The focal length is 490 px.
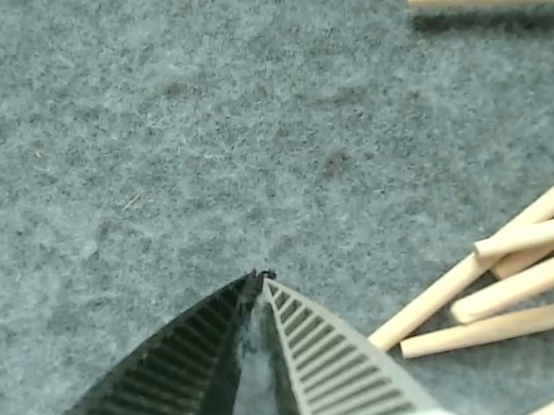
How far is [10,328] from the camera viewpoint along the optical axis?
138 millimetres

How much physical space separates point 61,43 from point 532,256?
5.56 inches

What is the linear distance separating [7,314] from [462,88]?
14.0cm

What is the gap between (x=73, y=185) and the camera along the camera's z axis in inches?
5.50

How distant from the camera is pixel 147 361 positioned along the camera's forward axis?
0.09 metres

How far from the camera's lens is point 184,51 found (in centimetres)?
14.0

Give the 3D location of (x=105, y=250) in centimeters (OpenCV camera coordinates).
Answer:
(-4.8, 1.2, 13.7)

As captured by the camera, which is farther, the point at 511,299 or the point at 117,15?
the point at 117,15

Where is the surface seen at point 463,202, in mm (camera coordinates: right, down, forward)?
(48, -1, 127)

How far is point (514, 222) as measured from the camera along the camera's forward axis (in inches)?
4.82

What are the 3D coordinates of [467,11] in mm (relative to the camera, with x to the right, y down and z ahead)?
(50, -52, 131)

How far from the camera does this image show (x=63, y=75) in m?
0.14

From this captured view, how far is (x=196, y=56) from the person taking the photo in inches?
5.47

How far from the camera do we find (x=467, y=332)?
0.12 metres

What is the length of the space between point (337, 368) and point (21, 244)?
0.10 metres

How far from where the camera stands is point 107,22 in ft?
0.47

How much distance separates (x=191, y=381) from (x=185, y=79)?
8.5 cm

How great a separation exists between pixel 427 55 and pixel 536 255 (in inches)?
2.27

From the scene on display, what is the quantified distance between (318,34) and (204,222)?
0.199 ft
